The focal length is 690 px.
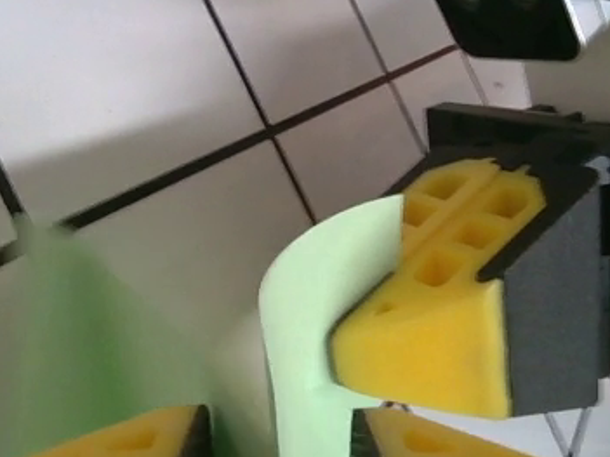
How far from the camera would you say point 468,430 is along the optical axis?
274 mm

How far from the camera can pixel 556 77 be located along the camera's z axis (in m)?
0.196

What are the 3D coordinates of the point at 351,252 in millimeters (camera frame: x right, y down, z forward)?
(10, 5, 153)

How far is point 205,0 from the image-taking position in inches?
8.80

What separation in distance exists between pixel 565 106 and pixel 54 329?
0.491ft

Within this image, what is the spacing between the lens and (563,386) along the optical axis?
6.48 inches

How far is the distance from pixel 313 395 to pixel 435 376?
0.088 feet

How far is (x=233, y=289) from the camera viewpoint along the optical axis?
196 mm

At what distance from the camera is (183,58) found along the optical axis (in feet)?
0.680

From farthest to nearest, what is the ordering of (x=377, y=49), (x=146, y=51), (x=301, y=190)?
1. (x=377, y=49)
2. (x=301, y=190)
3. (x=146, y=51)

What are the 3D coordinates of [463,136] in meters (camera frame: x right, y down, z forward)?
(0.048, -0.028, 0.209)

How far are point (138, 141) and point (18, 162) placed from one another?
3.7 centimetres

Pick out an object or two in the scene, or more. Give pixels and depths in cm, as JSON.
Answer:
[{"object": "white table", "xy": [68, 28], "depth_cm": 17.6}, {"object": "folded green paper", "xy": [301, 291], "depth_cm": 14.6}]

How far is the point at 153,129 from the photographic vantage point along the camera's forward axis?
0.189 metres

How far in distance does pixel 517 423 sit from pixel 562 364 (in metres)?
0.157

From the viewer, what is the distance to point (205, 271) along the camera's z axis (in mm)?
190

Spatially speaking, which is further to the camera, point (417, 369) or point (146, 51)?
point (146, 51)

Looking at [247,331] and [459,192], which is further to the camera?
[247,331]
